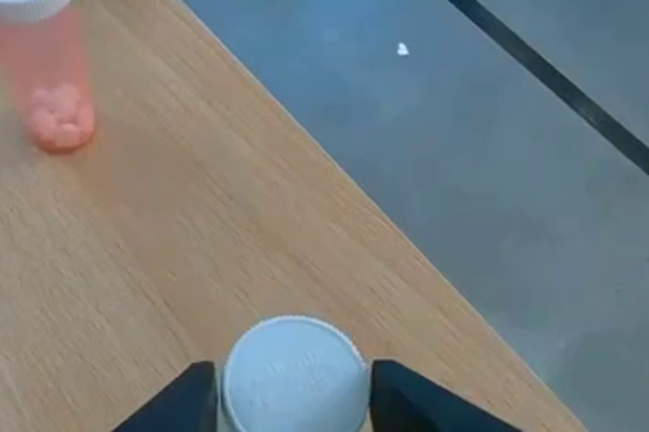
If the green bottle at <292, 389> were pushed straight away from the pink bottle at <41, 55>, which way would it move from the camera's view, left or right? -> right
If a point cloud filter discards everything nearer than a cutoff distance, which of the green bottle at <292, 389> or the pink bottle at <41, 55> could survive while the other is cut? -> the pink bottle
If your eyes travel down the frame, which of the pink bottle at <41, 55> or the green bottle at <292, 389> is the final one they meet? -> the green bottle
A person facing toward the camera: which side of the green bottle at <292, 389> is the pink bottle at <41, 55> on for them, left or right? -> right
A gripper starting at the camera moves straight at a fixed speed. Which of the green bottle at <292, 389> or the pink bottle at <41, 55> takes less time to reach? -> the green bottle
